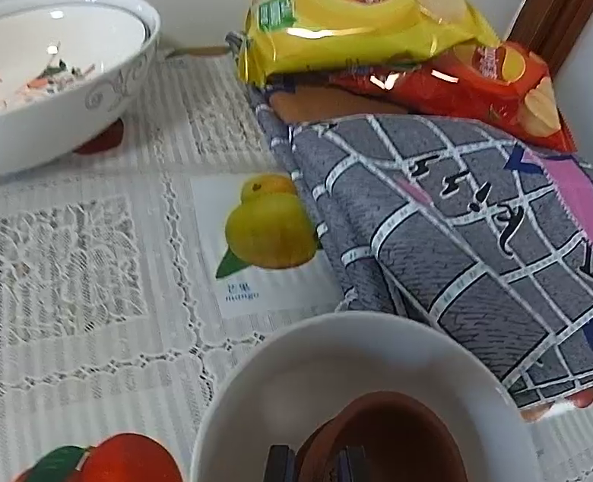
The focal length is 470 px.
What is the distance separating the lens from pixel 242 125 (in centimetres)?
32.1

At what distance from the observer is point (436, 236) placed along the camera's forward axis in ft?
0.65

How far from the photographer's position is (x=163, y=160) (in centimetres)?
28.2

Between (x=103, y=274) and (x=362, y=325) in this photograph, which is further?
(x=103, y=274)

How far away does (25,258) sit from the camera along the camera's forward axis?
8.43 inches

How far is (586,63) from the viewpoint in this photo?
0.45 meters

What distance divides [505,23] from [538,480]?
1.768 ft

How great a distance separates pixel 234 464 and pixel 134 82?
0.706 feet

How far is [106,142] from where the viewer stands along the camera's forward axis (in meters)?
0.29

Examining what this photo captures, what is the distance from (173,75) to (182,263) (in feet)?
0.64

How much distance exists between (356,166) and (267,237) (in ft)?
0.21

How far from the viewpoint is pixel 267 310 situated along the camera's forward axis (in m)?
0.22

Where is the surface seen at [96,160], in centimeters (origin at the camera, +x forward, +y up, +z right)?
(27.3, 5.5, -12.4)

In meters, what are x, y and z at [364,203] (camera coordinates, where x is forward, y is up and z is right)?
(0.217, 0.018, 0.031)

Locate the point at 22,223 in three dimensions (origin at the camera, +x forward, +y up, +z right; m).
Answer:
(0.227, 0.017, -0.150)

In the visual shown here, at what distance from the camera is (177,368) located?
0.20m

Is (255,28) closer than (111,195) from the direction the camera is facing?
No

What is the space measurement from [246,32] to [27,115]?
18.2 centimetres

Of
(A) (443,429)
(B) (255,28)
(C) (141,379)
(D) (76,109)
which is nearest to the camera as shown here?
(A) (443,429)

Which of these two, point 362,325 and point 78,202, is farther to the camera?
point 78,202

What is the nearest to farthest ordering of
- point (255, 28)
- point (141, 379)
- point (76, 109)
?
point (141, 379) < point (76, 109) < point (255, 28)

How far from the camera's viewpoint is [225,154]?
0.30 meters

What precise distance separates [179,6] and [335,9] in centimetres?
15.1
